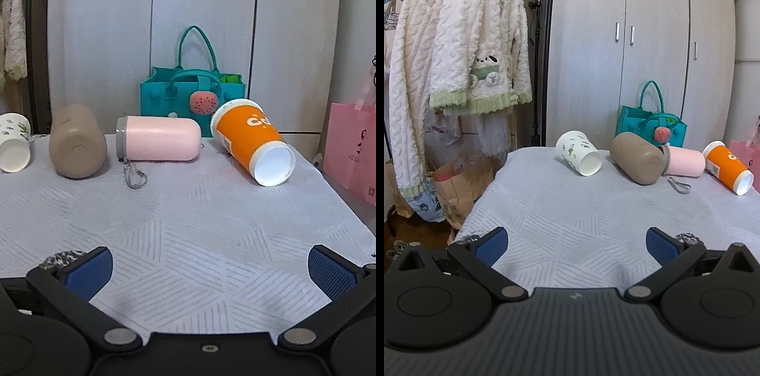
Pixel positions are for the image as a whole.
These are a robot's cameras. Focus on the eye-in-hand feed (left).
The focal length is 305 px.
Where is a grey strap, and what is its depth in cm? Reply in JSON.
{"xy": [133, 177], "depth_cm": 37.0}
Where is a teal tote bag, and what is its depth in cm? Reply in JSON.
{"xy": [191, 91], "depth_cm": 79.9}
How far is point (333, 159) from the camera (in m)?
0.97
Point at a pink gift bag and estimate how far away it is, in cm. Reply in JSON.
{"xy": [363, 150], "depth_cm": 82.5}
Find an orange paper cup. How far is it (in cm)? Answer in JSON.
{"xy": [252, 141], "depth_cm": 37.5}
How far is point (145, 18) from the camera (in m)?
0.85
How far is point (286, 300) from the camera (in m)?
0.21
